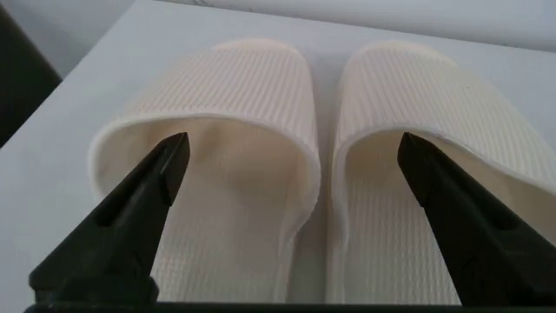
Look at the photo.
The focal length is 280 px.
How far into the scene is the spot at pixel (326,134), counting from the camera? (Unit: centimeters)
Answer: 21.7 centimeters.
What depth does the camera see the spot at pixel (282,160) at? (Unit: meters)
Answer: 0.197 meters.
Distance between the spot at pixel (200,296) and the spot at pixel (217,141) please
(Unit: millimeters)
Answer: 98 millimeters.
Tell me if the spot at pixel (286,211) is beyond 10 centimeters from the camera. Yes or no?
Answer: Yes.
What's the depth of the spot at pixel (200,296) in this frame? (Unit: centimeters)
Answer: 14.8 centimeters.
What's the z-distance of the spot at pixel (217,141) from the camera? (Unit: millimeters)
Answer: 200 millimeters.
